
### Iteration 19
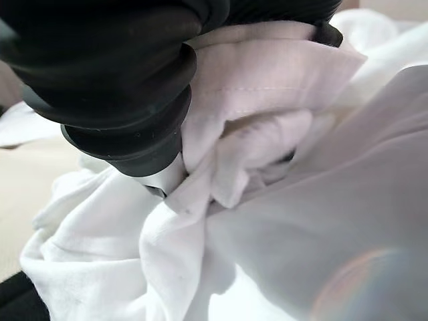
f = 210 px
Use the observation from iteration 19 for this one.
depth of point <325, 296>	9.0 centimetres.

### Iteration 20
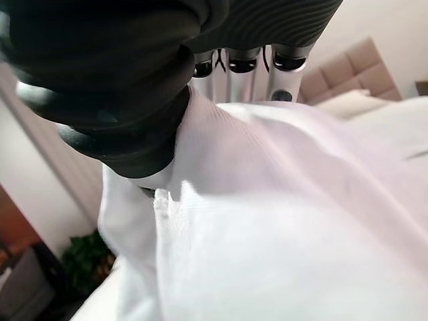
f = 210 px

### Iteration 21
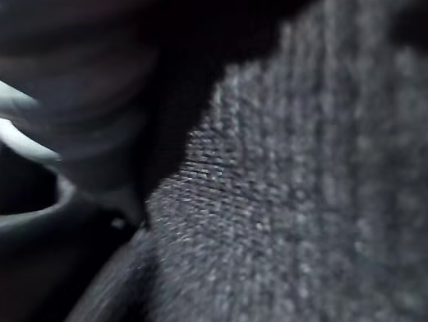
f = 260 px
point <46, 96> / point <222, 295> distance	6.6 centimetres.
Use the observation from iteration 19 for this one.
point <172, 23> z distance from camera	5.0 centimetres.
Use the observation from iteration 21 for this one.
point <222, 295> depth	6.6 centimetres.
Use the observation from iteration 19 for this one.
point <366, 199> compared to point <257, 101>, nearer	Point <257, 101>.
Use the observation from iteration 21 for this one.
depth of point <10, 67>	5.5 centimetres.
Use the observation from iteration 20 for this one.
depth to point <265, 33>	11.5 centimetres.
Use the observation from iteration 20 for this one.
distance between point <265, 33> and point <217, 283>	12.4 centimetres.
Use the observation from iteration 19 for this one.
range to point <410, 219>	9.0 centimetres.
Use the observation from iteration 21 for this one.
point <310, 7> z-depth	6.7 centimetres.
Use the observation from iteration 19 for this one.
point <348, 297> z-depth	8.7 centimetres.
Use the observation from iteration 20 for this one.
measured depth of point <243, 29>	10.9 centimetres.
